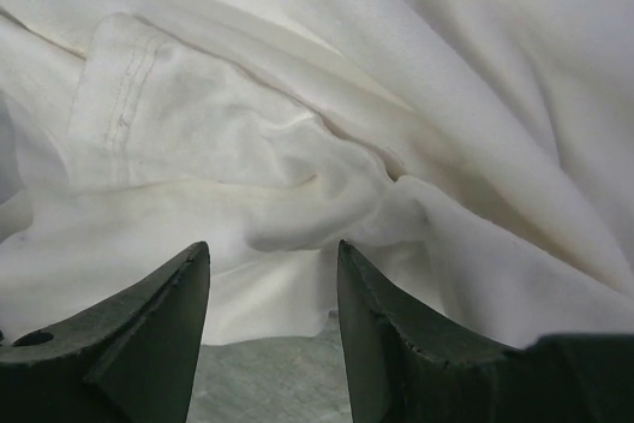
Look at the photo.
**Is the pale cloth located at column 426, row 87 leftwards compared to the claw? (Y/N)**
N

